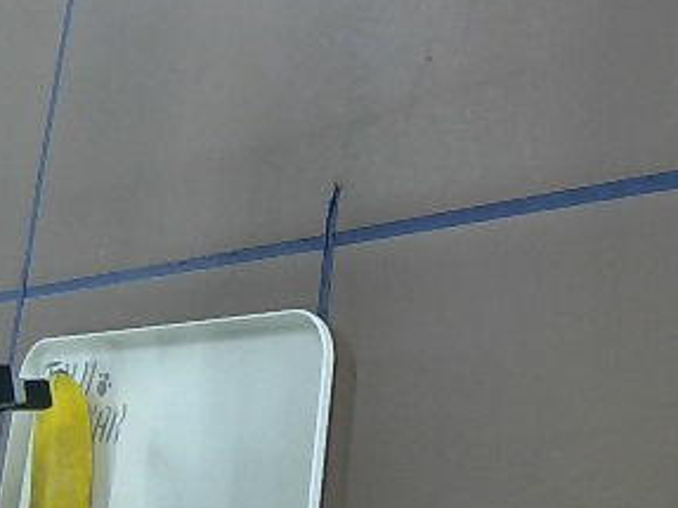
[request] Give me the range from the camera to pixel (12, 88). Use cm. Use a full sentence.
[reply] The distance from the camera to pixel (12, 88) comes out to 112.3 centimetres.
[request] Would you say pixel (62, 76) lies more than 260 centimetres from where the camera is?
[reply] no
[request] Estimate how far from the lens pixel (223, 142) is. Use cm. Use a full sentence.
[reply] The photo places pixel (223, 142) at a depth of 83.5 centimetres.
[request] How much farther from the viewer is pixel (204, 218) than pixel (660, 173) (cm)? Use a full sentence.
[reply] Pixel (204, 218) sits deeper in the scene than pixel (660, 173), by 28.9 centimetres.
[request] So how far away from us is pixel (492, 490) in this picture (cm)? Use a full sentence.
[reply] Pixel (492, 490) has a depth from the camera of 57.4 centimetres.
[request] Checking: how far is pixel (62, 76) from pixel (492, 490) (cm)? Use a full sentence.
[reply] Measured in 3D, the distance from pixel (62, 76) to pixel (492, 490) is 65.2 centimetres.
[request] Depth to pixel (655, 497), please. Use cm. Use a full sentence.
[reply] Pixel (655, 497) appears at a camera distance of 50.2 centimetres.
